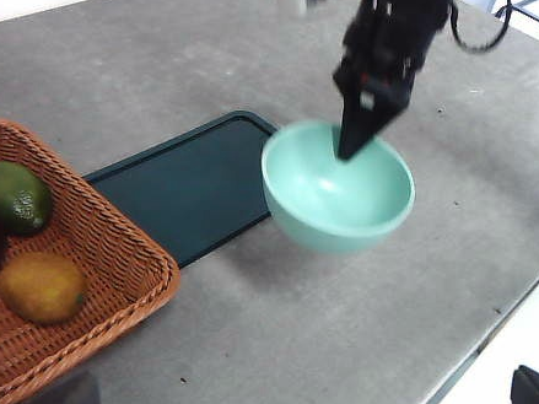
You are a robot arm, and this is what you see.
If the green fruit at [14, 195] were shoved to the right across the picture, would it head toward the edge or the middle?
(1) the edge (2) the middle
2

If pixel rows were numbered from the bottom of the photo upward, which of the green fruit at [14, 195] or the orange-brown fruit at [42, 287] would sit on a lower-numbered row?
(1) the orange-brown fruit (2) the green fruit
1

